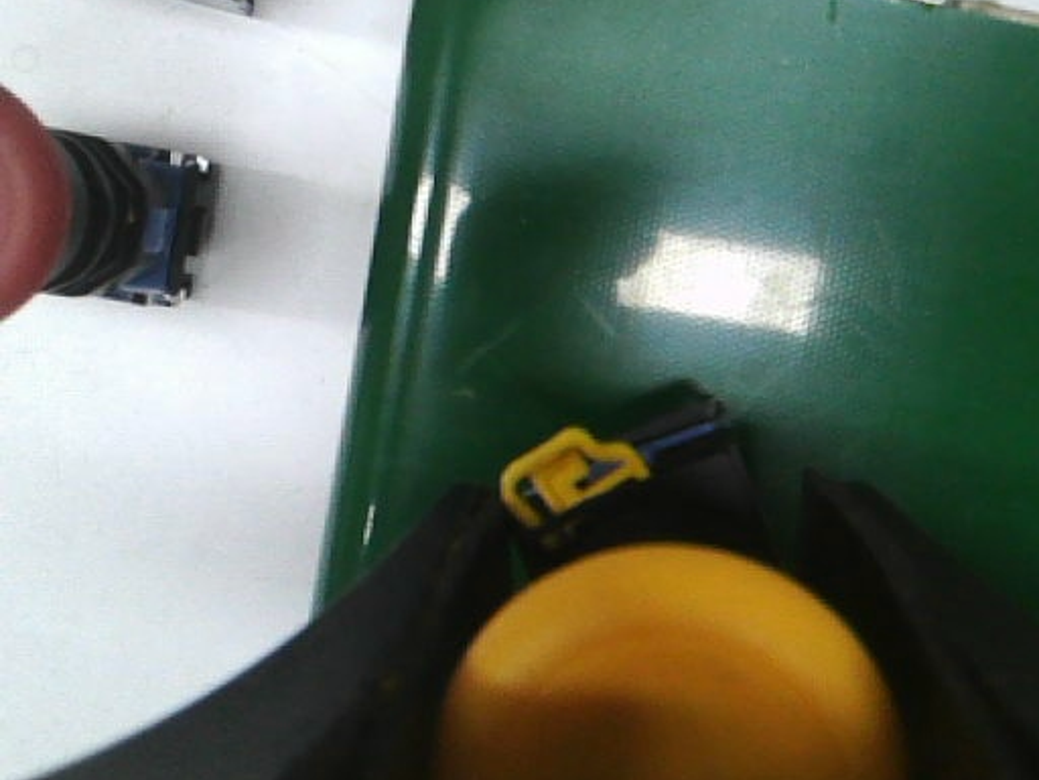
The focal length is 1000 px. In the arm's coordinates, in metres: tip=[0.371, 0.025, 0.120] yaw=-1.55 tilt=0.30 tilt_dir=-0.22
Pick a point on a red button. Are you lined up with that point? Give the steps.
Red button: at (92, 222)
Spot straight below the gripper: (647, 609)
Gap right in the image ≈ -0.086 m
Gap up in the image ≈ 0.043 m
Image right, in the arm's axes = (cos(yaw), sin(yaw)) = (cos(-1.55), sin(-1.55)) = (0.021, -1.000)
Image up, in the arm's axes = (-sin(yaw), cos(yaw)) = (1.000, 0.021)
Move = gap right × image right + gap up × image up = -0.086 × (0.021, -1.000) + 0.043 × (1.000, 0.021) = (0.041, 0.087) m
New position = tip + move = (0.371, 0.025) + (0.041, 0.087) = (0.412, 0.112) m
Length of the move = √(0.041² + 0.087²) = 0.096 m
Lined up (within 0.02 m)? 0.096 ≥ 0.02, so no
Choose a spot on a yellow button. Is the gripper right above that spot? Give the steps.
Yellow button: at (670, 691)
Spot straight below the gripper: (647, 609)
Gap right in the image ≈ -0.002 m
Gap up in the image ≈ 0.006 m (measured parallel to the ground, though from here the point appears below the landing spot)
Image right, in the arm's axes = (cos(yaw), sin(yaw)) = (cos(-1.55), sin(-1.55)) = (0.021, -1.000)
Image up, in the arm's axes = (-sin(yaw), cos(yaw)) = (1.000, 0.021)
Move = gap right × image right + gap up × image up = -0.002 × (0.021, -1.000) + 0.006 × (1.000, 0.021) = (0.006, 0.002) m
New position = tip + move = (0.371, 0.025) + (0.006, 0.002) = (0.377, 0.027) m
Length of the move = √(0.006² + 0.002²) = 0.006 m
Lined up (within 0.02 m)? 0.006 < 0.02, so yes
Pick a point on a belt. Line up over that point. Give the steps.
Belt: at (914, 283)
Spot straight below the gripper: (647, 609)
Gap right in the image ≈ 0.044 m
Gap up in the image ≈ 0.039 m
Image right, in the arm's axes = (cos(yaw), sin(yaw)) = (cos(-1.55), sin(-1.55)) = (0.021, -1.000)
Image up, in the arm's axes = (-sin(yaw), cos(yaw)) = (1.000, 0.021)
Move = gap right × image right + gap up × image up = 0.044 × (0.021, -1.000) + 0.039 × (1.000, 0.021) = (0.040, -0.043) m
New position = tip + move = (0.371, 0.025) + (0.040, -0.043) = (0.411, -0.018) m
Length of the move = √(0.040² + (-0.043)²) = 0.059 m
Already lined up (within 0.02 m)? 0.059 ≥ 0.02, so no
